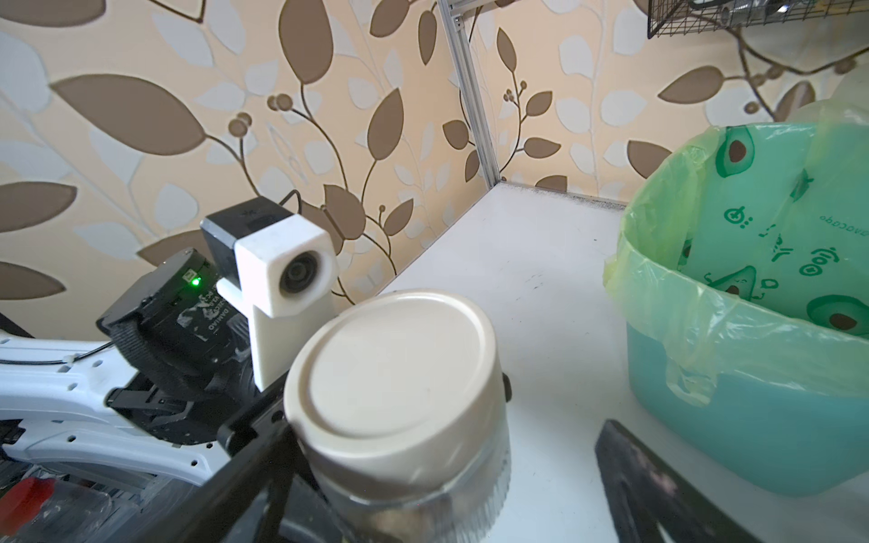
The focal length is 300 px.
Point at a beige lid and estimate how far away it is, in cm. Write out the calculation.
Location: (393, 391)
Edges: (376, 297), (410, 492)
Size in the image = √((410 − 376)² + (492 − 297)²) = 198 px
Real size ≈ 7.4 cm
Distance = focal length × real size ÷ size in the image = 300 × 7.4 ÷ 198 = 11.2 cm
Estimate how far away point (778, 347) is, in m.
0.181
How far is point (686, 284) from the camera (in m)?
0.207
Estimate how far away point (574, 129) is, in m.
0.666
